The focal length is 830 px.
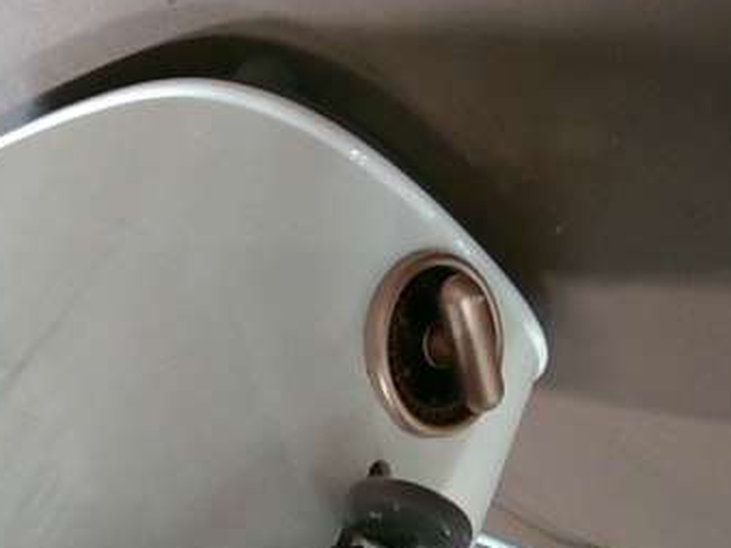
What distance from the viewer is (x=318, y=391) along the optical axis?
164 mm

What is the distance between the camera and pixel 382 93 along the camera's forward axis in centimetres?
18.2

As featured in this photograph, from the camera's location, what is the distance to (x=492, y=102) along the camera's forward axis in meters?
0.17

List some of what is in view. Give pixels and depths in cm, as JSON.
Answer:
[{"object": "grey button", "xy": [412, 516], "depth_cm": 14.1}, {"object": "round dial", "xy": [438, 339], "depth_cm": 17.8}]

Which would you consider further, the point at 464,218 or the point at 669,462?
the point at 669,462

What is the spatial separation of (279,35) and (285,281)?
56 millimetres

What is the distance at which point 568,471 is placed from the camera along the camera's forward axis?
0.37 meters

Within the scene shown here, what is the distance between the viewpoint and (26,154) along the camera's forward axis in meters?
0.21

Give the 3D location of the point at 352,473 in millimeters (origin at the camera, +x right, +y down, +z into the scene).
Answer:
(-2, 39, 164)

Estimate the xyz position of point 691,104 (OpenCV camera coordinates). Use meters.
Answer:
(0.056, -0.029, 0.139)

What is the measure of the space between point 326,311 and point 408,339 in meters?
0.02

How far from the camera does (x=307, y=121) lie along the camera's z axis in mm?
172

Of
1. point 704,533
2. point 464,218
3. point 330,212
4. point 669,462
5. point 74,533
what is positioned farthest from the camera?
point 704,533

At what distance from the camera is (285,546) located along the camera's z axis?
15.4 centimetres

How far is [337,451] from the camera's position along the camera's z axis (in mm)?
163

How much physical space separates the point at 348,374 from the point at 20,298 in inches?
2.57

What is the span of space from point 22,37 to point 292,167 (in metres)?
0.12

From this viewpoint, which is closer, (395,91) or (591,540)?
(395,91)
